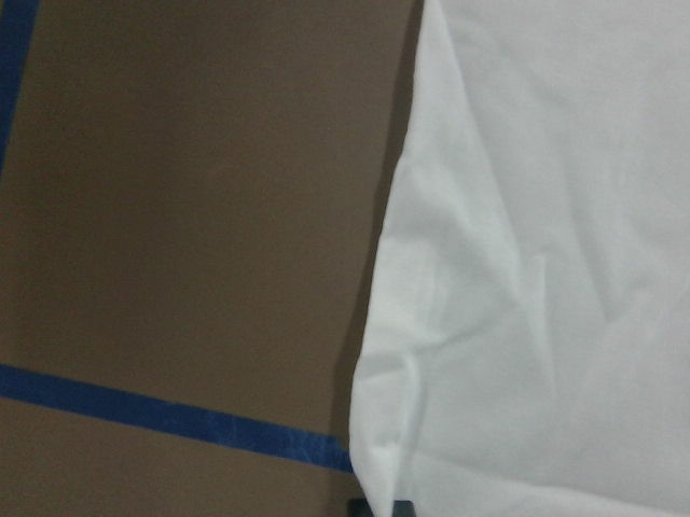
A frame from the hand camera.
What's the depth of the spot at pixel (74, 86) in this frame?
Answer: It's about 6 in away.
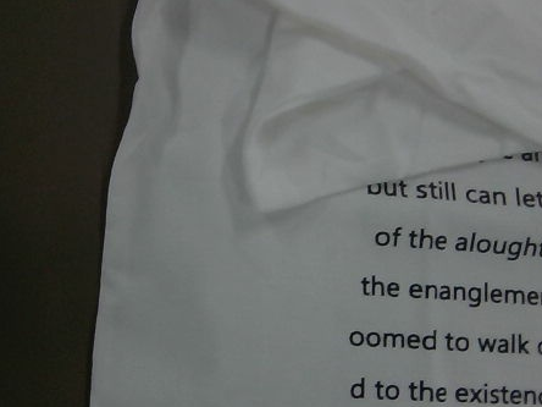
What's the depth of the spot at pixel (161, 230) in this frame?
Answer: It's about 9 in away.
